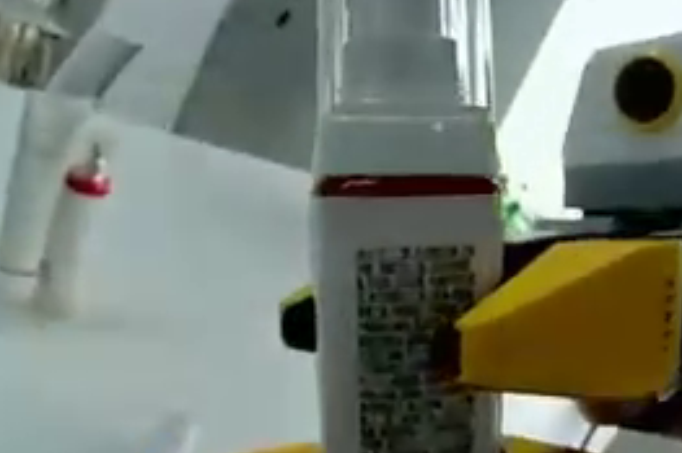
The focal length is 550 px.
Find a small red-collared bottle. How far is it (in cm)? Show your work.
Pixel: (405, 192)
Opposite edges: (315, 276), (496, 276)
Size in the image = 496 - 315 = 181 px
Actual size ~ 2.7 cm
Distance from the camera = focal length * actual size / size in the image = 550 * 2.7 / 181 = 8.2 cm
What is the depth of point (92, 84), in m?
1.677
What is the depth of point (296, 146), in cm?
316.5
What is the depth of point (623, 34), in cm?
245.2
